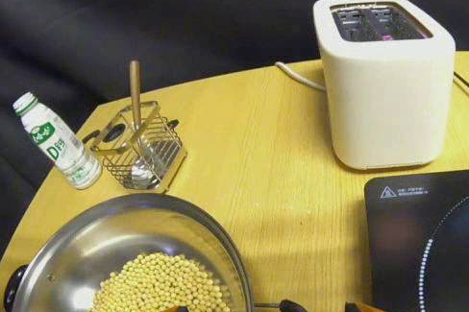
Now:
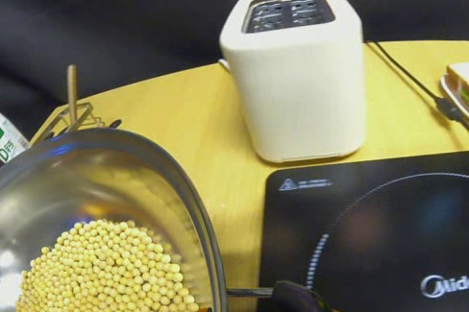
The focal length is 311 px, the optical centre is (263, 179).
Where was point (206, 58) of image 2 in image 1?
[262, 59]
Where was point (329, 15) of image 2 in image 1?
[414, 28]
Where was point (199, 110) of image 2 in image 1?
[265, 114]
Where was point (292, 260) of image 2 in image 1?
[403, 261]
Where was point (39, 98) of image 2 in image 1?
[82, 95]
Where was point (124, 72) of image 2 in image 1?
[173, 72]
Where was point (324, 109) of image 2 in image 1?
[411, 121]
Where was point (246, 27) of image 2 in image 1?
[338, 35]
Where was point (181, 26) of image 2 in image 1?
[234, 26]
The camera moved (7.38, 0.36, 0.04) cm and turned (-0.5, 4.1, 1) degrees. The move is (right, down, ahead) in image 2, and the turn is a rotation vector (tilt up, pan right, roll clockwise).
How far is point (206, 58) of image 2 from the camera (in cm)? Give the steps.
In image 1: (262, 59)
Lens distortion: too large to triangulate
Depth ≈ 69.6 cm
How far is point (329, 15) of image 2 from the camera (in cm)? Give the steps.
In image 1: (414, 28)
Lens distortion: too large to triangulate
Depth ≈ 26.7 cm
